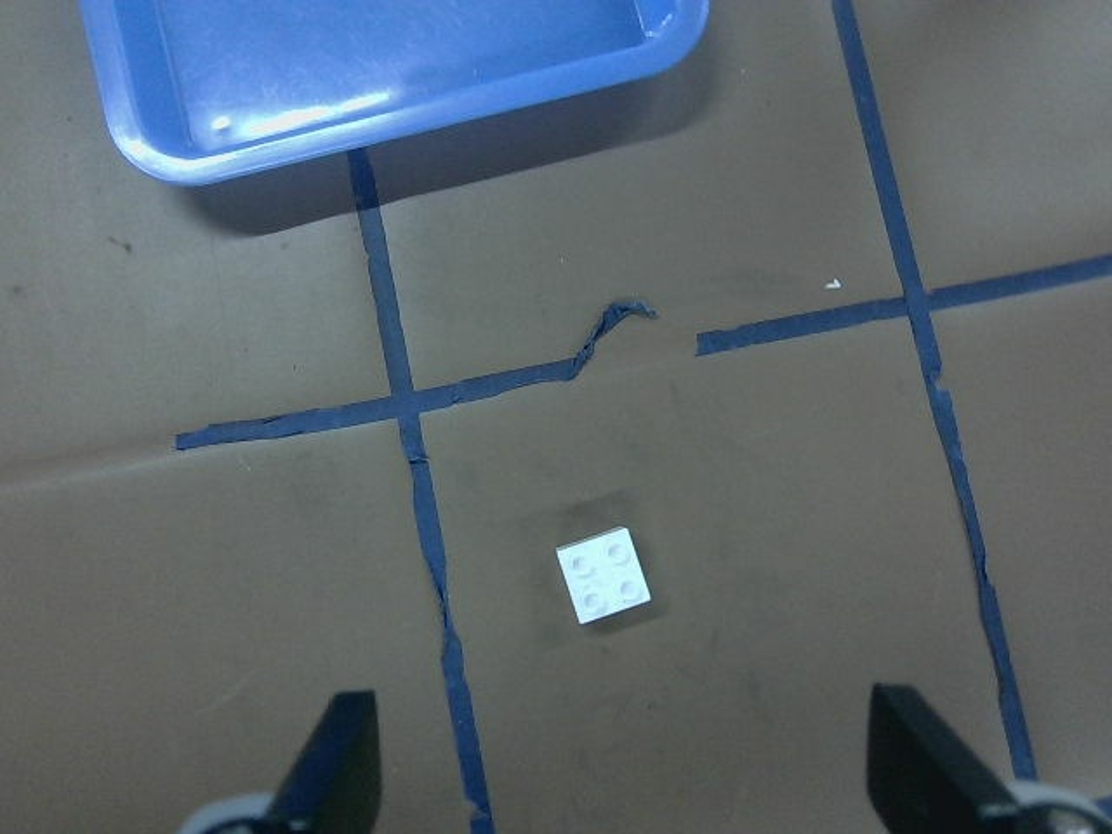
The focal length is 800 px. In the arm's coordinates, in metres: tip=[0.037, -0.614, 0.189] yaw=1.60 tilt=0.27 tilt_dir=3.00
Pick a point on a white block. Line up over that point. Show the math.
White block: at (600, 565)
Spot straight below the gripper: (569, 626)
Error right in the picture ≈ 0.012 m
Error up in the picture ≈ 0.027 m
Picture right, in the arm's axes = (cos(yaw), sin(yaw)) = (cos(1.60), sin(1.60)) = (-0.029, 1.000)
Picture up, in the arm's axes = (-sin(yaw), cos(yaw)) = (-1.000, -0.029)
Move = error right × picture right + error up × picture up = 0.012 × (-0.029, 1.000) + 0.027 × (-1.000, -0.029) = (-0.027, 0.011) m
Goal = tip + move = (0.037, -0.614) + (-0.027, 0.011) = (0.010, -0.603) m
Length of the move = √((-0.027)² + 0.011²) = 0.029 m
Already lined up (within 0.02 m)? 0.029 ≥ 0.02, so no
